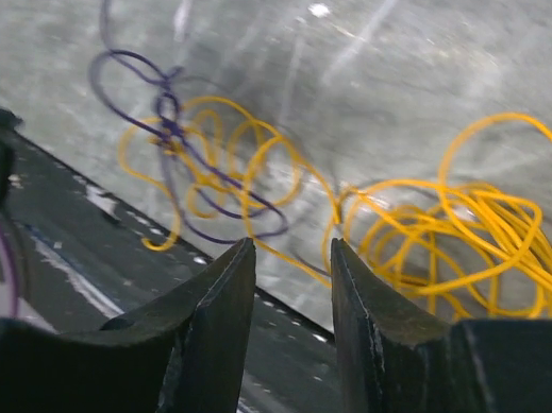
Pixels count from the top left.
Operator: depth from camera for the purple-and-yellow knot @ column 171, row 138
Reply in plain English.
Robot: The camera is separated from the purple-and-yellow knot @ column 171, row 138 by 0.239 m.
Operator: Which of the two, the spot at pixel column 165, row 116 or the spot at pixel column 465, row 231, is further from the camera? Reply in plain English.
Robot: Between the spot at pixel column 165, row 116 and the spot at pixel column 465, row 231, the one lying at greater depth is the spot at pixel column 165, row 116.
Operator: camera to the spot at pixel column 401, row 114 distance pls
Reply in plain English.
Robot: Seen from the camera, the spot at pixel column 401, row 114 lies at a depth of 0.163 m.
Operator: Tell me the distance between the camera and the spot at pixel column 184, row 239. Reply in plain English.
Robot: The spot at pixel column 184, row 239 sits 0.240 m from the camera.
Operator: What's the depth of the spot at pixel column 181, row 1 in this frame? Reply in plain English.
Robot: The spot at pixel column 181, row 1 sits 0.228 m from the camera.
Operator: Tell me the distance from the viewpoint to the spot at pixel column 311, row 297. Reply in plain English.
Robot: In this image, the depth of the spot at pixel column 311, row 297 is roughly 0.194 m.
